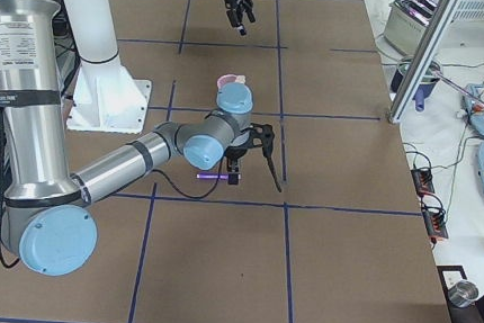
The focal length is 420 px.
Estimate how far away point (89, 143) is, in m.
1.385
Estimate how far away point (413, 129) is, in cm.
157.0
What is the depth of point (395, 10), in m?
1.788
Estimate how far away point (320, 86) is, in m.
1.562
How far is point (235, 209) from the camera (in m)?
1.228
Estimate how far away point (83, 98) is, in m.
1.461
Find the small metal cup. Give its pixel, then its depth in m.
(463, 294), 1.087 m
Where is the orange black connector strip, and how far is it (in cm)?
(436, 220), 128.1 cm
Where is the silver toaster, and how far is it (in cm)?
(410, 15), 175.0 cm
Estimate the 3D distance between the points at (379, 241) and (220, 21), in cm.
118.0
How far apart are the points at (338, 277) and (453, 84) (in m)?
1.125
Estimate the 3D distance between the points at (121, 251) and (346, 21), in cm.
141.8
